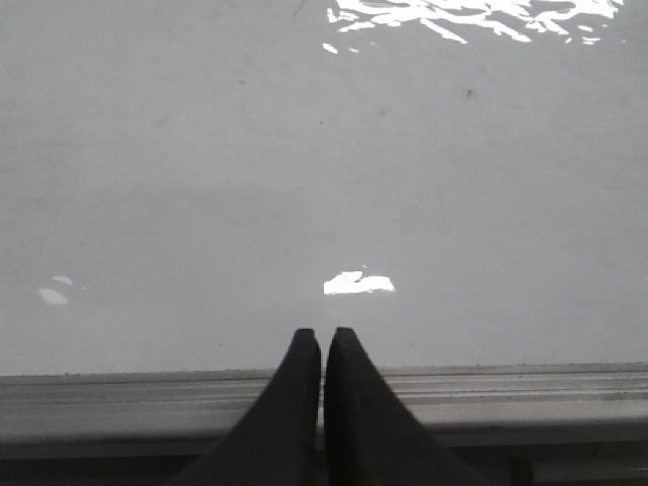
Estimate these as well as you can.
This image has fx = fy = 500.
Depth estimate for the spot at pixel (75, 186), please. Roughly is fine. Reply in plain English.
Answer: Around 0.16 meters.
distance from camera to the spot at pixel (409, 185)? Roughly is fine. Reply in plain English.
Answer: I'd estimate 0.16 meters.
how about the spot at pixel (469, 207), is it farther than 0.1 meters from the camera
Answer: Yes.
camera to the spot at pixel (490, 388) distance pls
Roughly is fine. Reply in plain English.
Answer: Its depth is about 0.16 meters.
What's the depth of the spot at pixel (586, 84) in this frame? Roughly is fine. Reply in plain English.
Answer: Close to 0.18 meters.
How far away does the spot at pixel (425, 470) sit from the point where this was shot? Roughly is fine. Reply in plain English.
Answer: That's 0.06 meters.
